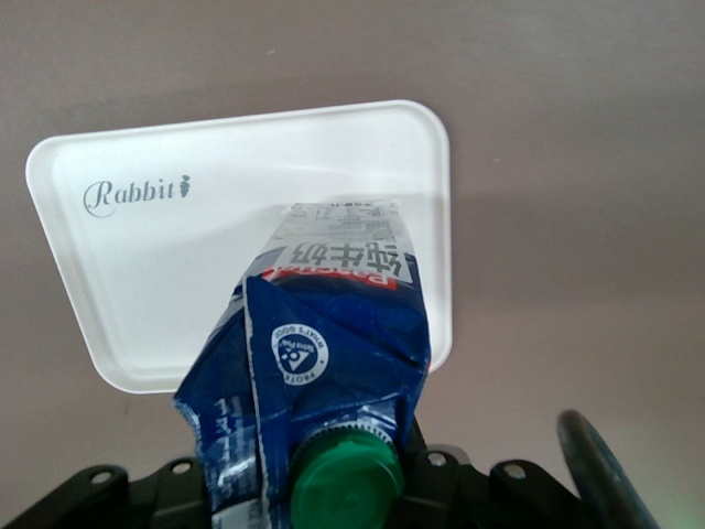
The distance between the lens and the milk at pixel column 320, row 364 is 11.4 cm.
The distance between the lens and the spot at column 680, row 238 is 32.2 cm.
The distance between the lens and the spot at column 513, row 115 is 29.5 cm.
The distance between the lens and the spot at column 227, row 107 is 29.9 cm.
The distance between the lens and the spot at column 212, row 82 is 29.3 cm.
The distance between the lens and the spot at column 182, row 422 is 40.0 cm.
